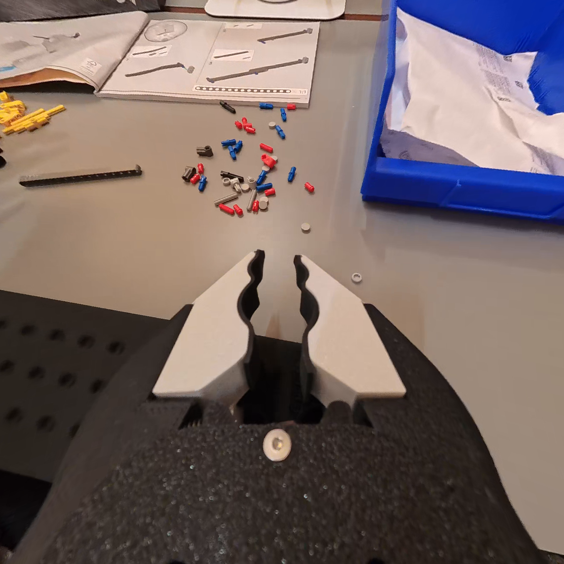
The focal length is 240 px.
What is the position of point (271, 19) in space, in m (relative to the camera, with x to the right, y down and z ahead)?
(-0.016, -0.416, 0.374)

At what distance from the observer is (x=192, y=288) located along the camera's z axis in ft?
0.631

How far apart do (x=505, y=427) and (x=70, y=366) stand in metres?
0.276

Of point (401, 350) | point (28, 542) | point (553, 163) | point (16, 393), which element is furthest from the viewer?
point (553, 163)

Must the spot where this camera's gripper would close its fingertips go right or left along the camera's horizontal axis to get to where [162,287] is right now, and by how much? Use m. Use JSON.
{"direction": "left", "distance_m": 0.097}

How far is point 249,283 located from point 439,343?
149 millimetres

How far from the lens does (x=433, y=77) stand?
0.591ft

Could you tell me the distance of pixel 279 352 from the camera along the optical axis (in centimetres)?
15.4

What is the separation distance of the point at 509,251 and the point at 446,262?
2.18 inches

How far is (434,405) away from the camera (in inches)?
2.38

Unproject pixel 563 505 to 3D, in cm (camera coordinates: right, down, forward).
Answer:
(15.7, 12.5, 13.2)

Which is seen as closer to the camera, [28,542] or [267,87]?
[28,542]

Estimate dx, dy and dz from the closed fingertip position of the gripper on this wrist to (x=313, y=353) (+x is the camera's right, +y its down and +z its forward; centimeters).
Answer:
(1.1, 3.8, -7.8)

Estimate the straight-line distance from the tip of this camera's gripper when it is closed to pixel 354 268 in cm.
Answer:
7.5

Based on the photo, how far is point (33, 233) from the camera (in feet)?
0.716

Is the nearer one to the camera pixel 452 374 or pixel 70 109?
pixel 452 374

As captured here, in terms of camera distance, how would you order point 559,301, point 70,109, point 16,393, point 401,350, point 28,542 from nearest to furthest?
point 28,542, point 401,350, point 16,393, point 559,301, point 70,109

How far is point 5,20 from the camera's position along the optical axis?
0.387 m

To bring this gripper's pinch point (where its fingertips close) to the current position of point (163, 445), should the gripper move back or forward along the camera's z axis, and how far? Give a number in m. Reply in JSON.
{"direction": "back", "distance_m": 0.103}

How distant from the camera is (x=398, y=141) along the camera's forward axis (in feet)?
0.649

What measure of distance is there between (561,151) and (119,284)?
0.365 metres

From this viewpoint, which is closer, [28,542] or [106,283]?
[28,542]

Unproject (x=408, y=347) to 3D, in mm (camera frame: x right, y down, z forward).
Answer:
(41, 21, 76)

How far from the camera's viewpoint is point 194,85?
0.299 meters

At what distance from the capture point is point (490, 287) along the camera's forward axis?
18.5cm

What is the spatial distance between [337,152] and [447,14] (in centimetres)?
23.1

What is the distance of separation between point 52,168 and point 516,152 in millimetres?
437
